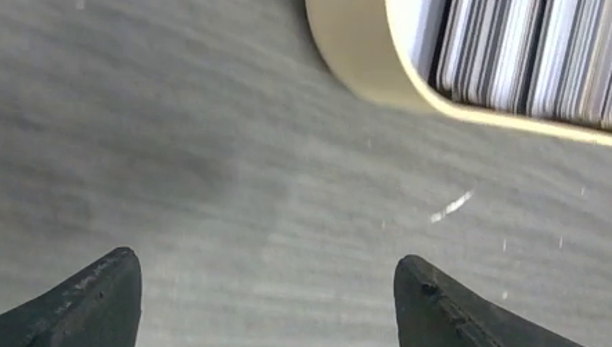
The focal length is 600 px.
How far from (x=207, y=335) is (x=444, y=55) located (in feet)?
0.371

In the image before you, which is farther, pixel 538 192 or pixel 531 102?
pixel 538 192

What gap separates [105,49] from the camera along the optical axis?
15.1 cm

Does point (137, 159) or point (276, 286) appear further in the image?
point (276, 286)

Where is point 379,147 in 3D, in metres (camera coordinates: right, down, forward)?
(0.025, -0.009, 0.210)

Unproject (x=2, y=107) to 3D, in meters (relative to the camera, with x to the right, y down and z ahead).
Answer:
(-0.073, -0.016, 0.140)

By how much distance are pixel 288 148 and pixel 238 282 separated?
0.045 metres

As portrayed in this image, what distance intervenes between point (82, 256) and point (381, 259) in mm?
110

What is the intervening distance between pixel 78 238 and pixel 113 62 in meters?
0.047

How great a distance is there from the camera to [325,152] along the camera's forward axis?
19.7cm

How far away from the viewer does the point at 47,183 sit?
149mm

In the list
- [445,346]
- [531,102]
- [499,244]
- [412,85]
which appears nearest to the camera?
[445,346]

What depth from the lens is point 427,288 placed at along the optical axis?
11.7cm

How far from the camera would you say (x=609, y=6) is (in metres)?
0.213

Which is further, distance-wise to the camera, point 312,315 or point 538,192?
point 538,192

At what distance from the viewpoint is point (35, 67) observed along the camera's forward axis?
142mm

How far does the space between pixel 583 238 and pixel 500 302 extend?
0.062 metres

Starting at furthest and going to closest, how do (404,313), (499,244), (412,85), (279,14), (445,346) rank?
(499,244) > (279,14) > (412,85) > (404,313) > (445,346)

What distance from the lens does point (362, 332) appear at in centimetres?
22.3

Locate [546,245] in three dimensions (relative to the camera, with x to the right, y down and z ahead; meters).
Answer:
(0.111, 0.033, 0.280)

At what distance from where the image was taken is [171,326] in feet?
0.581

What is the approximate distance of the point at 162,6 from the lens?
0.158m

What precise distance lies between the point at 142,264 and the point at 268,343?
0.183 feet
